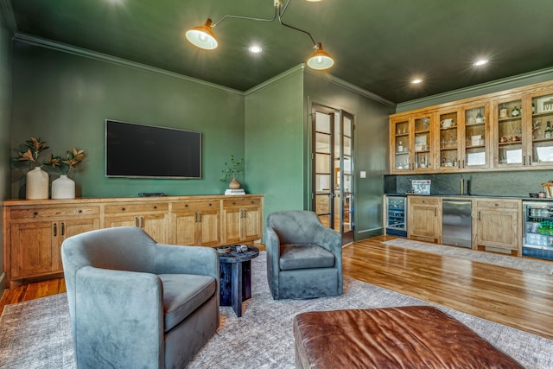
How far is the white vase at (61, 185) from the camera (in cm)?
323.3
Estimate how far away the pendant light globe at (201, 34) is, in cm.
231.2
